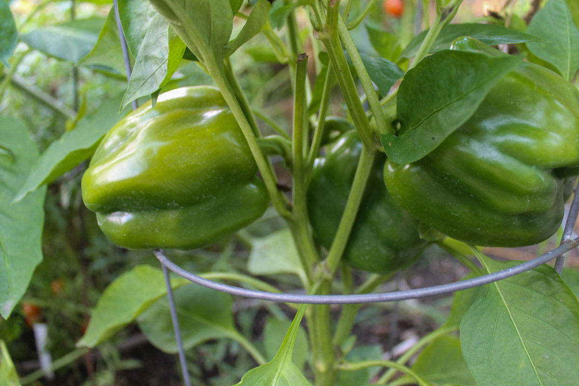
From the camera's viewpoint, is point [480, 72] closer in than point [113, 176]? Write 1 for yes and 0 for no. 1
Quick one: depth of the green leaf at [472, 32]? The green leaf at [472, 32] is at a depth of 11.5 inches.
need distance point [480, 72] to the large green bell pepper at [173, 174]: The distance from point [480, 72] to the large green bell pepper at [173, 174] is 6.2 inches.
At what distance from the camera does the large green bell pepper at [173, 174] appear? From the lens, the large green bell pepper at [173, 174] is about 11.0 inches away.
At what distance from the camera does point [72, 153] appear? The photo places point [72, 153] at a depth of 13.0 inches.
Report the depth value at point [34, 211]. The depth at point [34, 211] is 13.8 inches.
